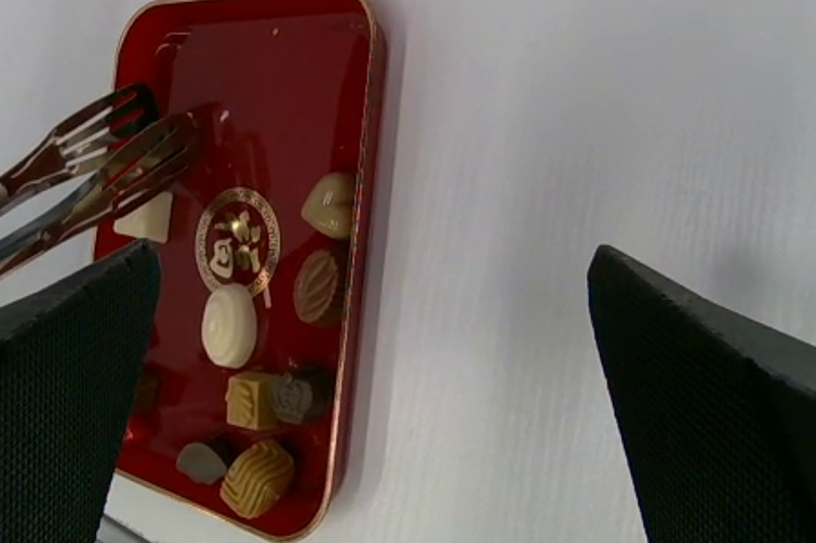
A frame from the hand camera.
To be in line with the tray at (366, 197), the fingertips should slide 0.6 cm left.
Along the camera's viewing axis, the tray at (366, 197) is 30.1 cm out.
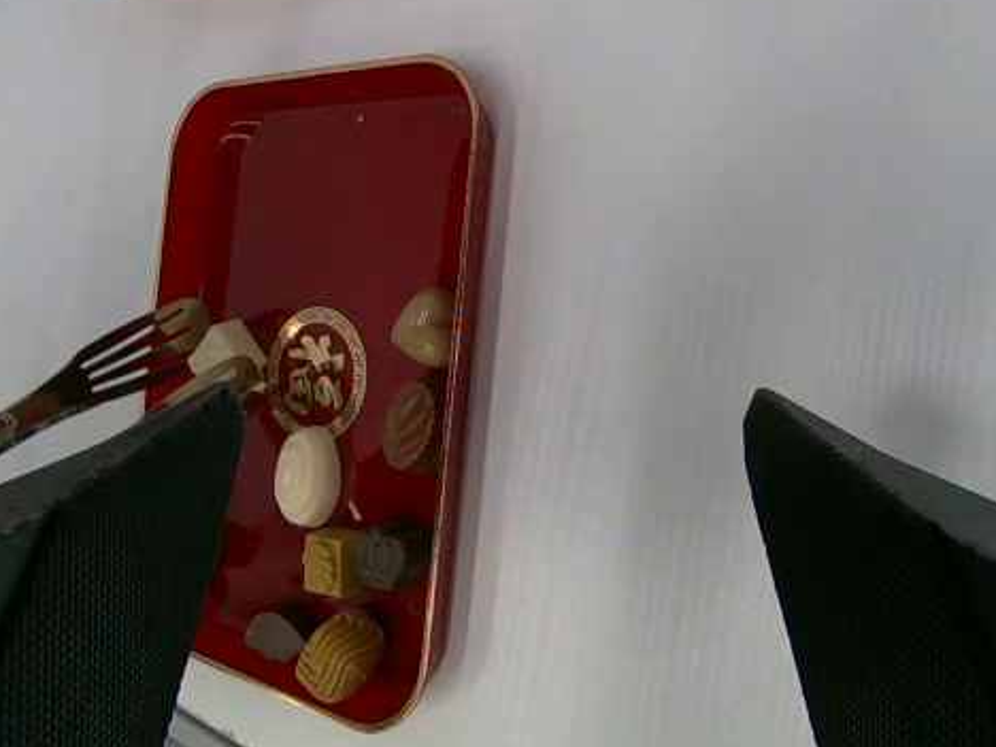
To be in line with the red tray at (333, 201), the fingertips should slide 6.8 cm left.
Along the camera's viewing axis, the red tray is 33.9 cm out.
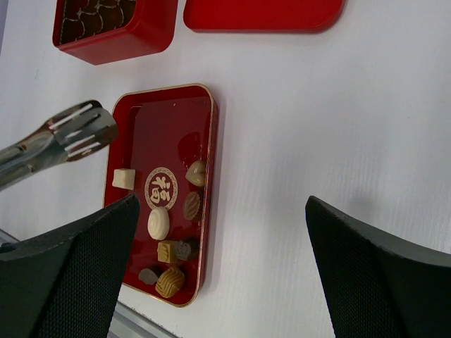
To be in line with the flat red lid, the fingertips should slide 4.0 cm right.
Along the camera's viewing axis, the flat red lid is 27.8 cm out.
